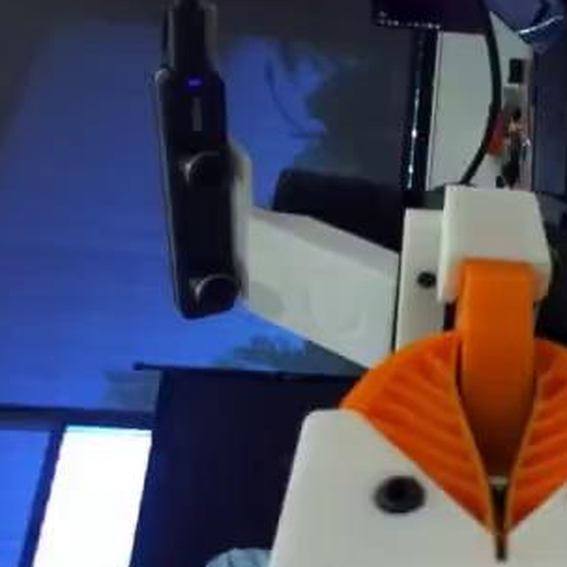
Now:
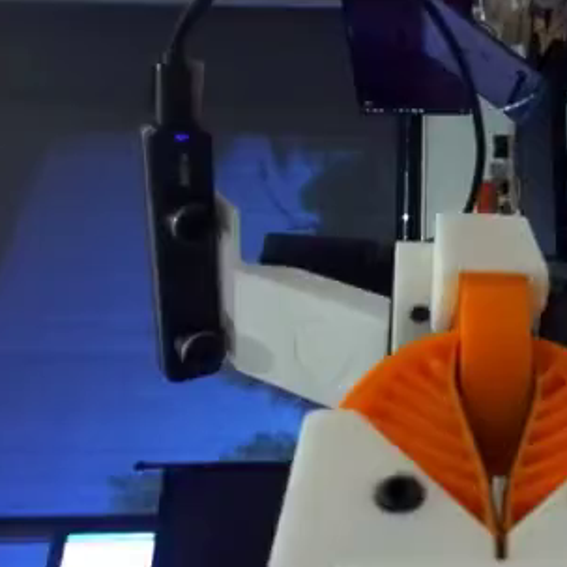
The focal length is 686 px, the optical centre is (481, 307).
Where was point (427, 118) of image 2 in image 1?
[443, 35]
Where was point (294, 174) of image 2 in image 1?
[302, 81]
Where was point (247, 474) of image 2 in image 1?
[244, 381]
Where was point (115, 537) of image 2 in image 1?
[112, 432]
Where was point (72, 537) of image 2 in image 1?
[70, 429]
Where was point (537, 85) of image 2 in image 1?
[560, 13]
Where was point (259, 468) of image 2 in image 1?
[256, 377]
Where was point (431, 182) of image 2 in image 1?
[441, 102]
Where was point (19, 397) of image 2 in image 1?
[18, 289]
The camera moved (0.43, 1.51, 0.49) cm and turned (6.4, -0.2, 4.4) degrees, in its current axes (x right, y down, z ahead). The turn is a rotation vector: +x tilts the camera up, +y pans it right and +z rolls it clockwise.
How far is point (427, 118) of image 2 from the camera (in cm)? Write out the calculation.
Same point in image 1: (443, 35)
Lens distortion: small
Corrected for the turn = (443, 35) rotated by (-6.4, 0.2, -4.4) degrees = (430, 124)
Parallax in y = 124 - 118 = 6 px, too small to triangulate
Depth: about 278.2 cm
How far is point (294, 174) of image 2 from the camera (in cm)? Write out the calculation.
Same point in image 1: (302, 81)
Lens distortion: small
Corrected for the turn = (302, 81) rotated by (-6.4, 0.2, -4.4) degrees = (296, 177)
Parallax in y = 177 - 174 = 3 px, too small to triangulate
Depth: about 268.0 cm
